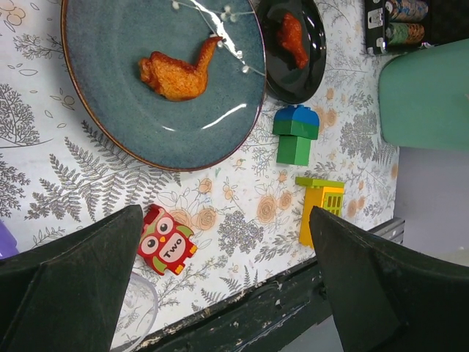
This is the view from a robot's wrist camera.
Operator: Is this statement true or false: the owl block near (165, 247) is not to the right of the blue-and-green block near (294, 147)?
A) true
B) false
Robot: A) true
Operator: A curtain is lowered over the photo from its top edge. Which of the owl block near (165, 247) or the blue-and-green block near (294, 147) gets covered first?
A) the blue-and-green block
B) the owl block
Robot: A) the blue-and-green block
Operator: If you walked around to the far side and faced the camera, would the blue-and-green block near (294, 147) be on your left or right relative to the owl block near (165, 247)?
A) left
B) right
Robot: A) left
